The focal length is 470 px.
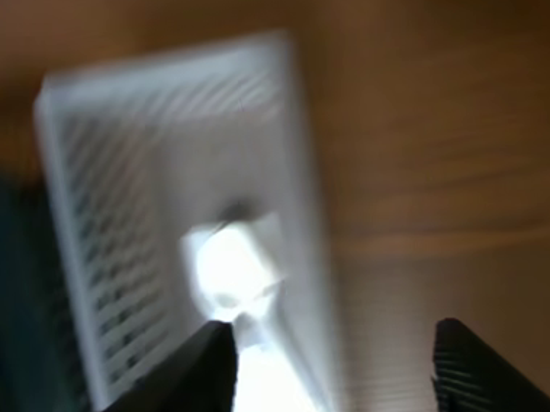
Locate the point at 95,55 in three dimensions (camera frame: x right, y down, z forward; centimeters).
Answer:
(-12.6, -10.7, 34.4)

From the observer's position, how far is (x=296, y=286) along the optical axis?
0.331 m

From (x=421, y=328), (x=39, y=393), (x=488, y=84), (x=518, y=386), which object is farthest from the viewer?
(x=39, y=393)

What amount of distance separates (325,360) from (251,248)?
0.307ft

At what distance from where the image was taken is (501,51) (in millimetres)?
294

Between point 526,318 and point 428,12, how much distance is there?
0.218m

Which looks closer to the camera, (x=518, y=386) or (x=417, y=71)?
(x=518, y=386)

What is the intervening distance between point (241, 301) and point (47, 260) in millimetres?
132

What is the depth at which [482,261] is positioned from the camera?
12.11 inches

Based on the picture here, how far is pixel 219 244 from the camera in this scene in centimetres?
33.7

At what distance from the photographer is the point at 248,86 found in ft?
1.068

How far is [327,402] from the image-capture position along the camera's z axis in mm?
334

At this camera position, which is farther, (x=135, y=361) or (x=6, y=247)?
(x=6, y=247)

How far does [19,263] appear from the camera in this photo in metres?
0.332

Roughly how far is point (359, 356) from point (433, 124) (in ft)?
0.551

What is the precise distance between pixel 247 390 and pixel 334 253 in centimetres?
11.6

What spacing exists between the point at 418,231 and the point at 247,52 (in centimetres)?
17.0

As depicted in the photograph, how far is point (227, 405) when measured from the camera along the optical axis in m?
0.094

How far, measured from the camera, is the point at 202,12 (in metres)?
0.328

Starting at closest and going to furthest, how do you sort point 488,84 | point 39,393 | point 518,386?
point 518,386
point 488,84
point 39,393

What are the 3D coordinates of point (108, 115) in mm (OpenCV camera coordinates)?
(-97, -54, 286)

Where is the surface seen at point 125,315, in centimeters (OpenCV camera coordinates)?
(-9.2, 6.8, 30.9)

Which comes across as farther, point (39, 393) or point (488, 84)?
point (39, 393)
